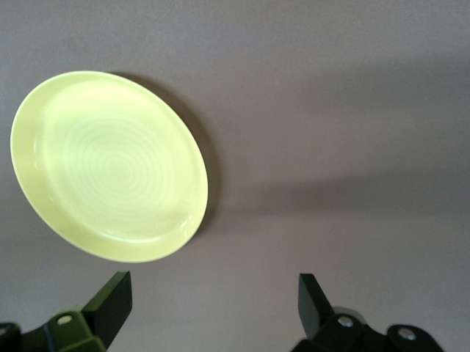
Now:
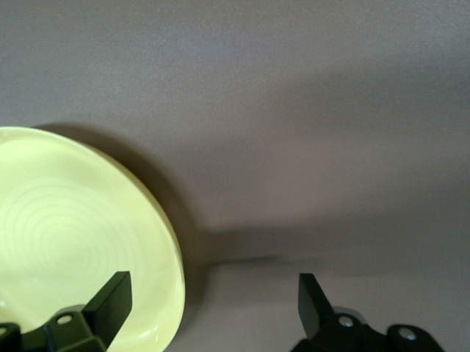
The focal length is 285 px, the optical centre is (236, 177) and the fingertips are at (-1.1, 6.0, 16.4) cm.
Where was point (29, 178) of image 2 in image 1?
[99, 111]
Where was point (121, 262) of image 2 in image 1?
[157, 185]
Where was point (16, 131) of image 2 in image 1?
[106, 76]
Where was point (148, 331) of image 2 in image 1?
[166, 236]
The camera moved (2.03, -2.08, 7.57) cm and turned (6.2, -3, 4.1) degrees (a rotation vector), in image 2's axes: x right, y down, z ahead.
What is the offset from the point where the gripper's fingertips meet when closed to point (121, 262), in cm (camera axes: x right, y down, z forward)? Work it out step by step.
Match in image 1: (157, 185)
Lens distortion: small
With the camera's turn undone = (157, 185) rotated by (-6.2, 3, -4.1) degrees = (174, 221)
Parallax in x = 174 - 121 = 53 px
Pixels from centre = 174 - 236 = -62 px
Depth = (focal length * move right - pixels from centre * move ahead) / parallax = (285 * 2.03 - (-62) * 7.57) / 53 = (578.55 - (-469.34)) / 53 = 1047.89 / 53 = 19.8 cm
Right of the camera = (x - centre x) * depth / focal length = (121 - 236) * 19.8 / 285 = -8.0 cm
Down from the camera = (y - centre y) * depth / focal length = (262 - 177) * 19.8 / 285 = 5.9 cm
From the fingertips = (right, down, depth) - fingertips = (-8.0, 5.9, 19.8) - (-1.1, 6.0, 16.4) = (-6.9, -0.1, 3.4) cm
Between the fingers? no
